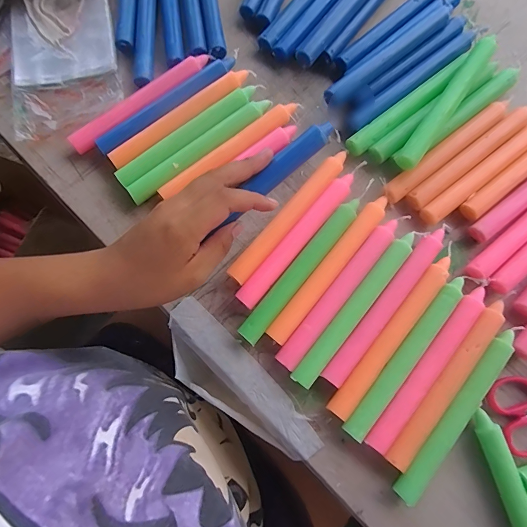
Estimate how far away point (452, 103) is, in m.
0.346
